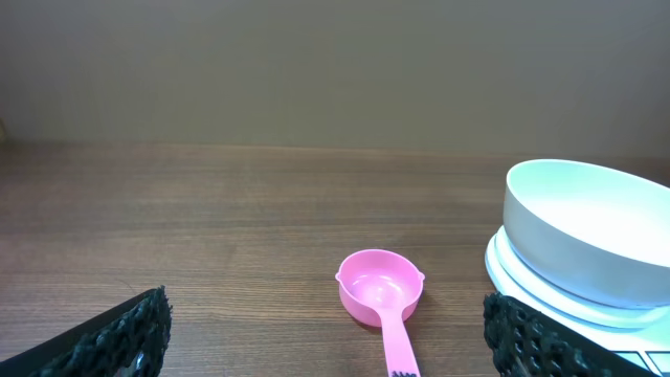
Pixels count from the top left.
The fingertips would draw even with the pink scoop at (380, 279) after a forward move of 18.3 cm.
The fingertips would draw even with the scale at (629, 330) after a forward move of 12.4 cm.
The fingertips would draw even with the bowl at (587, 215) after a forward move of 24.4 cm.
In the gripper frame, the vertical correction needed to align with the scale at (629, 330) is 14.9 cm down.
Relative to the jaws, the side-to-side position of the bowl at (587, 215) is 27.2 cm right.
